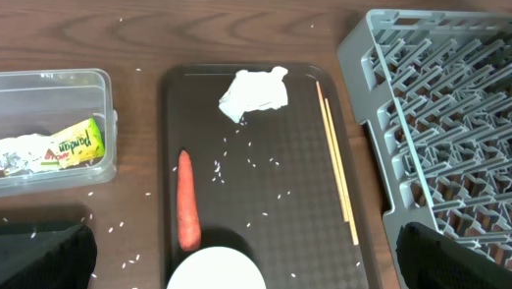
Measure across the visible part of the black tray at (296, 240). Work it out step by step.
Real size ≈ 29.9 cm
Opposite edges: (162, 184), (356, 182)
Apparent size = √((356 - 162)² + (184 - 182)²) = 194 px
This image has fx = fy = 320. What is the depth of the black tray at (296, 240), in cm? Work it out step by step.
Distance from the camera = focal length · real size / apparent size = 320 · 29.9 / 194 = 49.3 cm
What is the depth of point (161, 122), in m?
0.48
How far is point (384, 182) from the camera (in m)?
0.49
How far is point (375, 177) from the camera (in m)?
0.52
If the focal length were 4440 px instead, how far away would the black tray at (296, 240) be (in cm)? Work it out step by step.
Distance from the camera = focal length · real size / apparent size = 4440 · 29.9 / 194 = 684.3 cm
